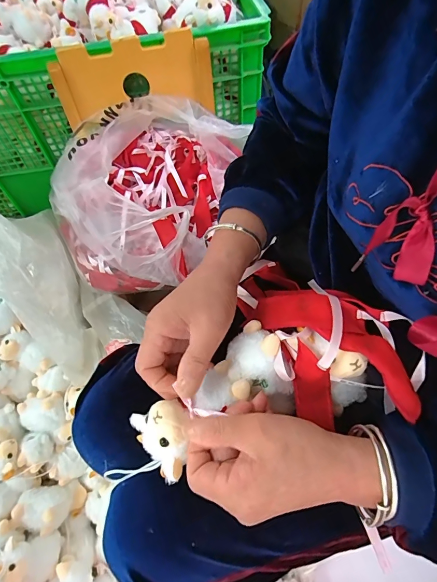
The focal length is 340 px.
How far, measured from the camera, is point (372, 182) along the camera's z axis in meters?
0.248

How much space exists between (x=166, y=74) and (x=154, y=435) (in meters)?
0.625

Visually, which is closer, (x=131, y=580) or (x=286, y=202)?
(x=131, y=580)

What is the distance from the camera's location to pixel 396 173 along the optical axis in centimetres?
22.8

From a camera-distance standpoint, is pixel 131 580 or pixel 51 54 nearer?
pixel 131 580

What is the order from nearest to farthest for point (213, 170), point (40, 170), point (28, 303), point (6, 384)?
1. point (28, 303)
2. point (213, 170)
3. point (6, 384)
4. point (40, 170)

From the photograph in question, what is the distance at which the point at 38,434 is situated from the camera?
0.632 m

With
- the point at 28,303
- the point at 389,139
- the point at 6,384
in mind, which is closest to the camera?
the point at 389,139

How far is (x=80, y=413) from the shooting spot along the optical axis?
0.339 m

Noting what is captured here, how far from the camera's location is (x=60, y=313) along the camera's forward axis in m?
0.557

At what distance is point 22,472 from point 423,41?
76.9 centimetres

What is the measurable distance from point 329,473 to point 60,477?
1.906 ft

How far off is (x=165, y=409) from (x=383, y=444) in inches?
6.81

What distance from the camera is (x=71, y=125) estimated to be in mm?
680

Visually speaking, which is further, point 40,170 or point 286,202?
point 40,170

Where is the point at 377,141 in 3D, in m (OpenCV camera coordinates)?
(0.116, -0.109, 0.240)

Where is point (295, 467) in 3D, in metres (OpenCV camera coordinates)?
(0.054, 0.123, 0.242)

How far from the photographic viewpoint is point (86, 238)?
64.2 centimetres

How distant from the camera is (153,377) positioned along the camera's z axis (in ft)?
0.984

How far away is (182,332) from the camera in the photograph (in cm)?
29.8

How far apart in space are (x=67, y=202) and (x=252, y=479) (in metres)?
0.554

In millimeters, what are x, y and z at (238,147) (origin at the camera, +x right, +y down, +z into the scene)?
(38, -268, 618)

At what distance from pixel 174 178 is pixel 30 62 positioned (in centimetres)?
32.4
